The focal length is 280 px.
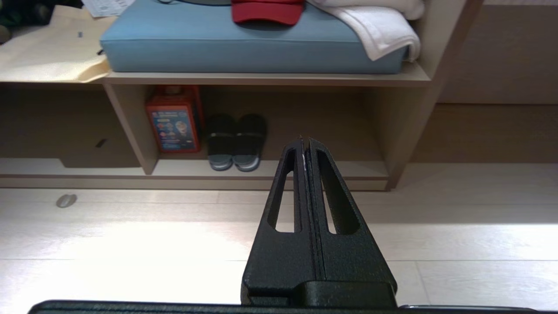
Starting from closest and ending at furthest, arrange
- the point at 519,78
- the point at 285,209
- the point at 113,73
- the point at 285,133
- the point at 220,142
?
the point at 113,73
the point at 285,209
the point at 220,142
the point at 285,133
the point at 519,78

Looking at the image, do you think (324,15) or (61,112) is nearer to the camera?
(324,15)

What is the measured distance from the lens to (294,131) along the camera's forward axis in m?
1.073

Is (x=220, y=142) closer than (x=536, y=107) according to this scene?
Yes

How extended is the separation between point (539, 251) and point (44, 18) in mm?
1648

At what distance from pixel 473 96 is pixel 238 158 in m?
1.134

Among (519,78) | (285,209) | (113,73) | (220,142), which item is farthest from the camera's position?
(519,78)

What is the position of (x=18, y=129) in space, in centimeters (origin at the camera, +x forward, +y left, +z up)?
(106.1, 99.0, 10.9)

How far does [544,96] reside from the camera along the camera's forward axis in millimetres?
1309

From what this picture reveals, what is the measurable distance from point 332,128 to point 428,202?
0.425 meters

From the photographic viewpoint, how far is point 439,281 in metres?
0.765

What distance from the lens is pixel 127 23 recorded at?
659 mm

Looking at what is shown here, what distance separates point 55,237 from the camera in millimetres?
836

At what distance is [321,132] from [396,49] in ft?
1.553

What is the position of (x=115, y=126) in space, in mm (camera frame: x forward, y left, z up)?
(1082, 630, 123)

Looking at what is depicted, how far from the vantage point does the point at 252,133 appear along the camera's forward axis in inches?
39.93

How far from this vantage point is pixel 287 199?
926 millimetres

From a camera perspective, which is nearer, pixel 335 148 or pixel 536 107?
pixel 335 148

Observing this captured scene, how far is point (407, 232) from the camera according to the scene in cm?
87.0

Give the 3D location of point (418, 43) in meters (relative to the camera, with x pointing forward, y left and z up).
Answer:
(0.675, -0.331, 0.275)

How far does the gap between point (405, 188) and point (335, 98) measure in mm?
487

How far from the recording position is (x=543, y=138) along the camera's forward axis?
46.51 inches

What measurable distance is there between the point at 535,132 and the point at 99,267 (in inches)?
67.03
